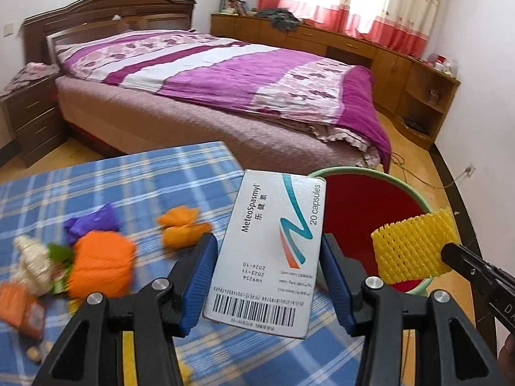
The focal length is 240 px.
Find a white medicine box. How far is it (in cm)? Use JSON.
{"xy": [274, 250], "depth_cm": 11.0}
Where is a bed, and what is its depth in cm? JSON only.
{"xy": [216, 83], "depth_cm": 85.3}
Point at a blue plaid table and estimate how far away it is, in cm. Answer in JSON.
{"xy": [139, 185], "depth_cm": 32.6}
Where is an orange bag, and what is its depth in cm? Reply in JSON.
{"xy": [100, 265], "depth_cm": 17.1}
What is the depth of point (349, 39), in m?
2.464
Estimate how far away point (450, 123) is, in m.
1.684
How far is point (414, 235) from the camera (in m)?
0.176
